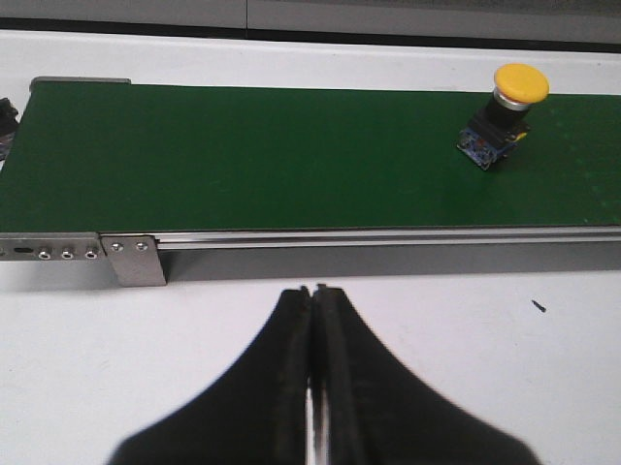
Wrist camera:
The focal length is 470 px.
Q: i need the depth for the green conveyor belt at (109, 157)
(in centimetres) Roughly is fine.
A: 35 centimetres
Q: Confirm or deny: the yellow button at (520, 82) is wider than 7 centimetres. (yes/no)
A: No
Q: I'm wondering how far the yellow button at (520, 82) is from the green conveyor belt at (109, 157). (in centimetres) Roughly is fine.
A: 30 centimetres
